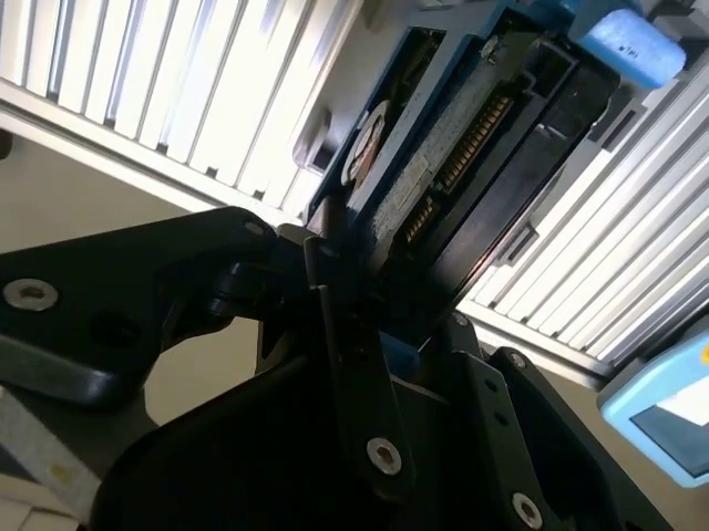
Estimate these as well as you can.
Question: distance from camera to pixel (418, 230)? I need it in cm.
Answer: Approx. 11.1 cm.

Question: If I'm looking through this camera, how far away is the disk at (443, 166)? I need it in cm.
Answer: Approx. 10.7 cm.

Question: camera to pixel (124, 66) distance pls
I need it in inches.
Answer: Approx. 12.0 in.

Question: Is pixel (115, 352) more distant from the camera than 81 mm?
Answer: No.

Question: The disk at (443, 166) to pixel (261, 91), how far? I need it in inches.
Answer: Approx. 9.8 in.

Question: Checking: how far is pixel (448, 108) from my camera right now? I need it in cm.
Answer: Approx. 11.5 cm.

